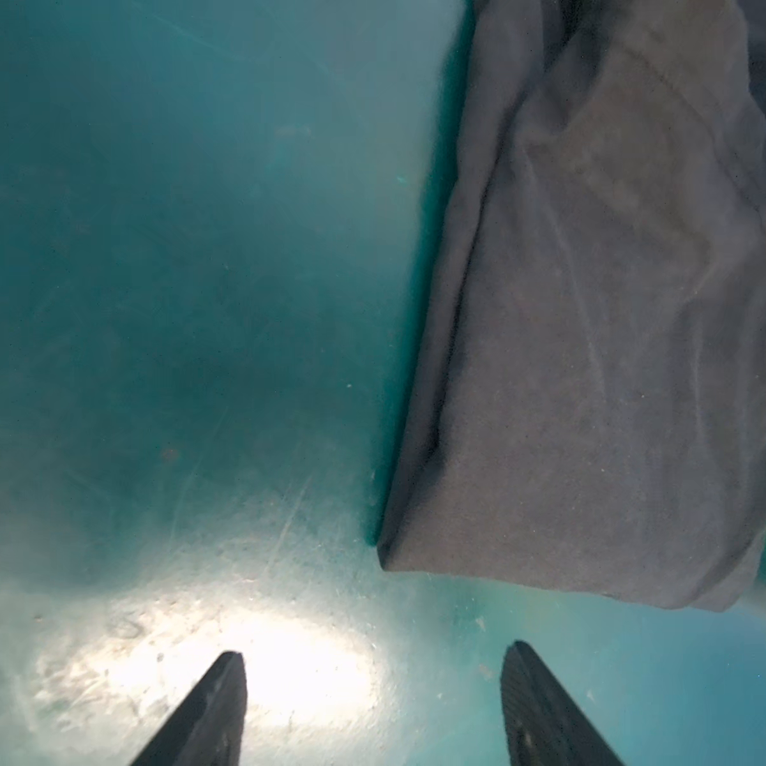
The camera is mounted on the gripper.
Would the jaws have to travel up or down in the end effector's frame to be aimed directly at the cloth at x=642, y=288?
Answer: Up.
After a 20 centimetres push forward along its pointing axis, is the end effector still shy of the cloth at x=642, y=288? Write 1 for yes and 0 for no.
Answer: 0
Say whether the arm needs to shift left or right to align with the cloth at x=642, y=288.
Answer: Right.
